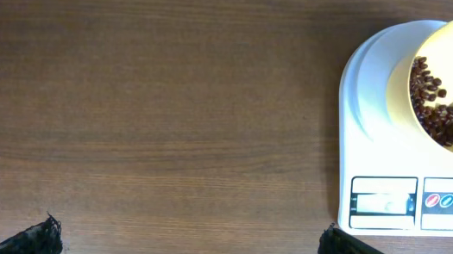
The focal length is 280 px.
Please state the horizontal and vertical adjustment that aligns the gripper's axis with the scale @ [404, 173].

0.215 m to the right; 0.082 m down

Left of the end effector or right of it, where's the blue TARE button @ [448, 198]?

right

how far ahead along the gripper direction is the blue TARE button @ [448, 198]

roughly 0.160 m

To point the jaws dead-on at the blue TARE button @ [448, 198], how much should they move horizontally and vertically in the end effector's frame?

0.261 m to the right; 0.105 m down

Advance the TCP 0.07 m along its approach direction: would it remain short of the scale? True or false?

true

